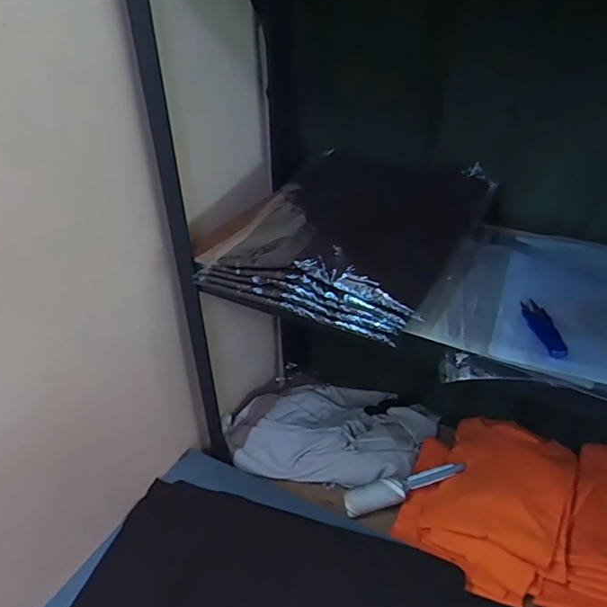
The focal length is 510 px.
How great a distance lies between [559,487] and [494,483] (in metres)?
0.104

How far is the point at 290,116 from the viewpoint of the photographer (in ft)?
2.908

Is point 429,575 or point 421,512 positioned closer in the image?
point 429,575

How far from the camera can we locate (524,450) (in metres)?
0.874

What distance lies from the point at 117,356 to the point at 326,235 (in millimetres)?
408

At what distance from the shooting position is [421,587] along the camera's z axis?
75.7cm

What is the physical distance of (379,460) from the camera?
0.954 metres

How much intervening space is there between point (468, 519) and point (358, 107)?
66.0 centimetres

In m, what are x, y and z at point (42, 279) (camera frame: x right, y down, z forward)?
(-0.318, -0.029, 0.638)

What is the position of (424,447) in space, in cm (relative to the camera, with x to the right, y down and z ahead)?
(23.6, 28.0, 99.0)

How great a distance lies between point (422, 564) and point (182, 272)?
1.861 feet

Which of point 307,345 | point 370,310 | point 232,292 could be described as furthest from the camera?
point 307,345

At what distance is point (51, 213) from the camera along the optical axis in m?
0.626

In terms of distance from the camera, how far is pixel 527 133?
0.713 meters

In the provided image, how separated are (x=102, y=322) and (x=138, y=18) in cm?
38.5

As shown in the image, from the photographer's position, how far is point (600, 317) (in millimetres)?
593

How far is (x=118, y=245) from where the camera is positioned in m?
0.709

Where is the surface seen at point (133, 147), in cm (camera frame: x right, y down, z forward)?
(-21.8, -20.0, 67.1)

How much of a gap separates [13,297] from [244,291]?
0.267 m

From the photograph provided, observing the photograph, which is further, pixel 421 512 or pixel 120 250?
pixel 421 512

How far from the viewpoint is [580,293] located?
61.9cm

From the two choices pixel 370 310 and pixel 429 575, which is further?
pixel 429 575

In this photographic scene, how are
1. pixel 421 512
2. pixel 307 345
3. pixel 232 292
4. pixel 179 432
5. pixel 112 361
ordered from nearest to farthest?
pixel 232 292, pixel 112 361, pixel 421 512, pixel 179 432, pixel 307 345
